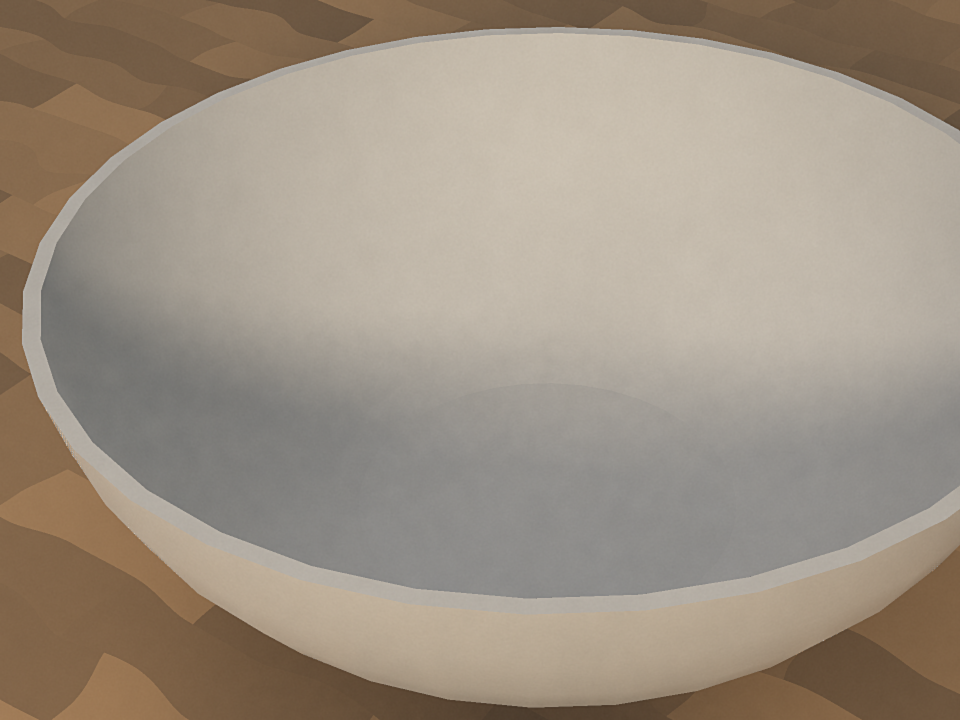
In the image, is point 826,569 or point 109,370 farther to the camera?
point 109,370

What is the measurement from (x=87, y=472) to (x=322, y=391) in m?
0.096

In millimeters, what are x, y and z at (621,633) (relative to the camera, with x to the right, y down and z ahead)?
(19, 36, 228)

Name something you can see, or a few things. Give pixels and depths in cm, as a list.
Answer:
- bowl (523,357): 36.3 cm

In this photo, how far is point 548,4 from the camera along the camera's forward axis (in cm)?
52.0

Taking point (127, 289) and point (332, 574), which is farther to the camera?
point (127, 289)

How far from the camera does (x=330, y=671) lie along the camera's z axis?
29.8 centimetres

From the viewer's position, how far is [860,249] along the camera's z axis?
343 millimetres

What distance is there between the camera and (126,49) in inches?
19.72

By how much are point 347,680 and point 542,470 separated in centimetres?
6.2

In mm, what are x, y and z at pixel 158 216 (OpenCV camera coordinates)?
(-63, -28, 333)

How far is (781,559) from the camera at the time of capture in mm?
309

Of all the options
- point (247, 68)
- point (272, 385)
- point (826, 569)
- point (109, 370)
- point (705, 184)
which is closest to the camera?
point (826, 569)

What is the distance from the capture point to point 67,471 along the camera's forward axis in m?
0.344

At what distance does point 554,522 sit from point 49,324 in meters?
0.100

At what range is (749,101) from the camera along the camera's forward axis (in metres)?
0.358

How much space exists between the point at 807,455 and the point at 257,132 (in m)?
0.129

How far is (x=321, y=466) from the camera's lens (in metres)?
0.335
